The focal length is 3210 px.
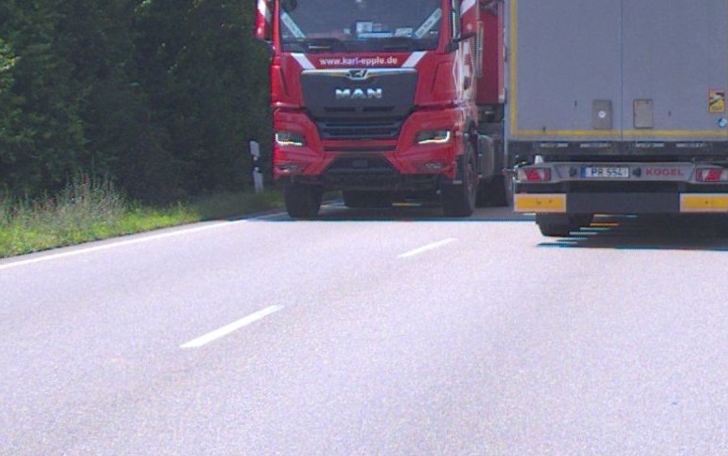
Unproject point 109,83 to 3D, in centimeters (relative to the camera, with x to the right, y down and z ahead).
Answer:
(-358, -201, 4531)

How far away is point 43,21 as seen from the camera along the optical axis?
144 feet

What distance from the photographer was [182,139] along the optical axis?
47670 mm

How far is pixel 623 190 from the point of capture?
3463 centimetres

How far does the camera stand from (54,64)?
4373cm

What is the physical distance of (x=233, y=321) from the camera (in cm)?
2298

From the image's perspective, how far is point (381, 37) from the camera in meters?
43.3

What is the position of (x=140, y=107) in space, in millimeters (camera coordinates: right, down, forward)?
(-3197, -1721, 46205)

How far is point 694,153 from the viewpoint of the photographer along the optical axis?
33.5 m

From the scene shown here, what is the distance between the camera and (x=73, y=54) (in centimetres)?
4349

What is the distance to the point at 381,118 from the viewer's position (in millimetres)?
43315
